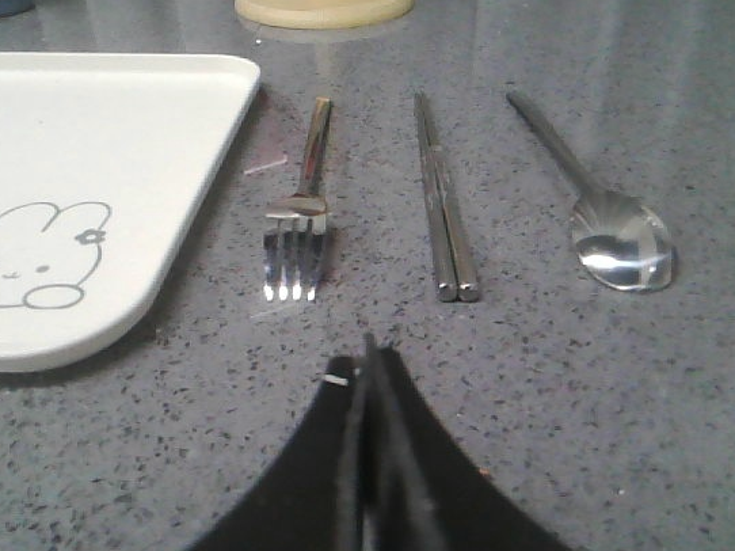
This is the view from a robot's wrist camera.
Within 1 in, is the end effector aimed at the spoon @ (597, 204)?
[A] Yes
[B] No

[B] No

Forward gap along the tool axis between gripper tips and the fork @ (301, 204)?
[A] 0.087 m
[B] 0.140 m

[B] 0.140 m

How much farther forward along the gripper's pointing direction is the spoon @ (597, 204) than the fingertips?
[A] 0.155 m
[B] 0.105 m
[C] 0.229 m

[A] 0.155 m

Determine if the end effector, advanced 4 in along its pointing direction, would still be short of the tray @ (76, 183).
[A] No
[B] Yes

[B] Yes

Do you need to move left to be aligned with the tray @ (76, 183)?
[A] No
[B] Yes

[B] Yes

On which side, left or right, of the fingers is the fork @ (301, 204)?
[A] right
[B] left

[B] left

